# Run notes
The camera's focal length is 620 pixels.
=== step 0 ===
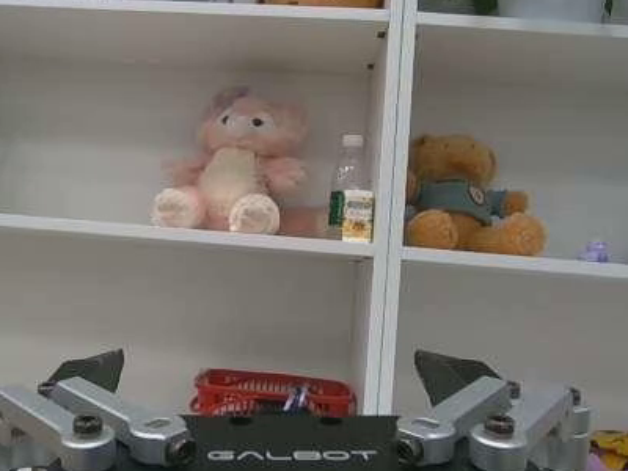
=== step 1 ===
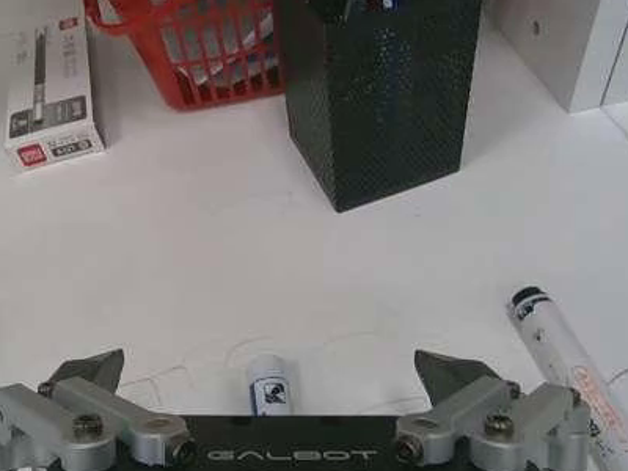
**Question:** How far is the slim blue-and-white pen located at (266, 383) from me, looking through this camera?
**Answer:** 24.8 centimetres

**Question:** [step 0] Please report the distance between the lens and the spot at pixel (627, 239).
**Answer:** 114.8 centimetres

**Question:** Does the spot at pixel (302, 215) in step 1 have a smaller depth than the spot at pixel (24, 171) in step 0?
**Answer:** Yes

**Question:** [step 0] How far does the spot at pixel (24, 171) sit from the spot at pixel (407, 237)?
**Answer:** 71.4 centimetres

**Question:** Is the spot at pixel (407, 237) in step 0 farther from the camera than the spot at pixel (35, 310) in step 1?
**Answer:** Yes

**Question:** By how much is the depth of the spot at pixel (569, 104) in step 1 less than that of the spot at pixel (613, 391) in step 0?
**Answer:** 77.0 centimetres

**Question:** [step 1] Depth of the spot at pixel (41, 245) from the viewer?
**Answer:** 32.5 centimetres

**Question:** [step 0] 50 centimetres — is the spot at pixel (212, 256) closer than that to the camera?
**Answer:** No

